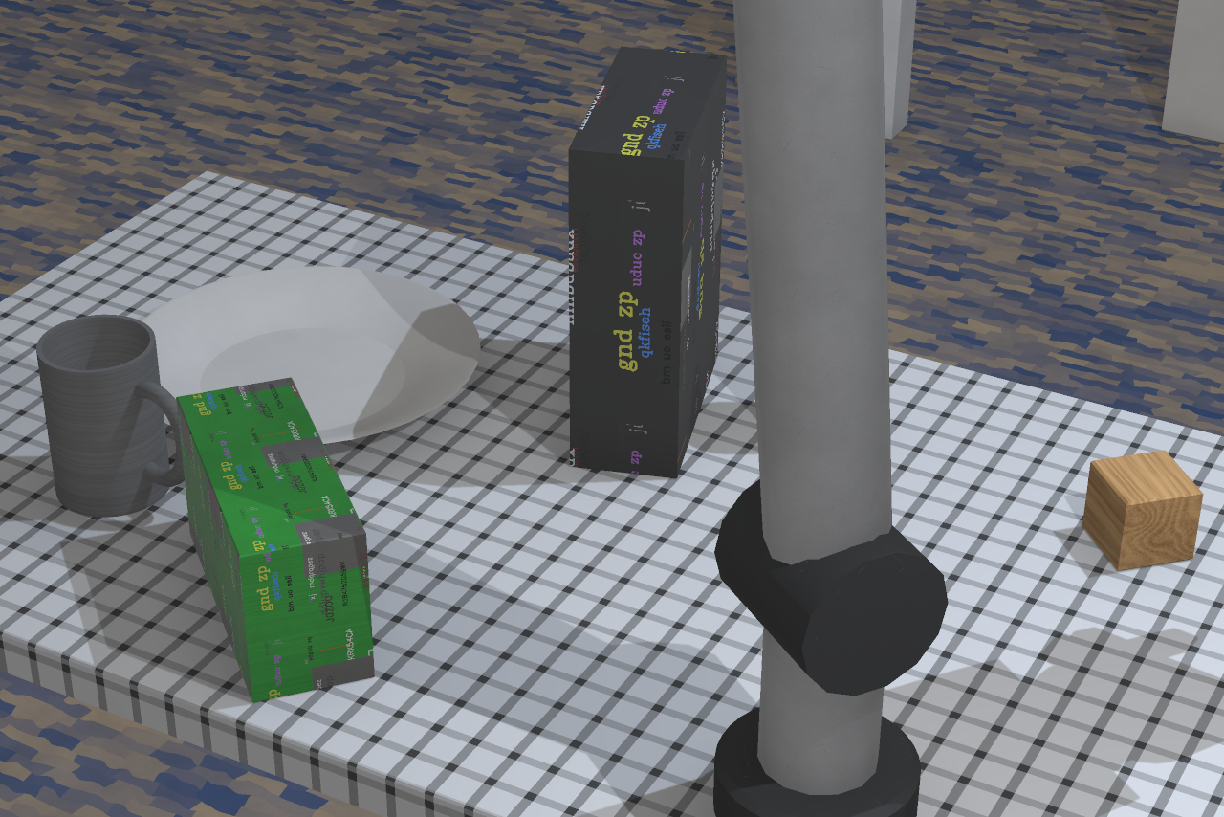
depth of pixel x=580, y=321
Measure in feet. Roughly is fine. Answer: 5
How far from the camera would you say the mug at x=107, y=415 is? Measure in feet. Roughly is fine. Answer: 5
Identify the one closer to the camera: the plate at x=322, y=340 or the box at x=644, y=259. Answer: box
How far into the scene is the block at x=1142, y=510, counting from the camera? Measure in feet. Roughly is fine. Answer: 4
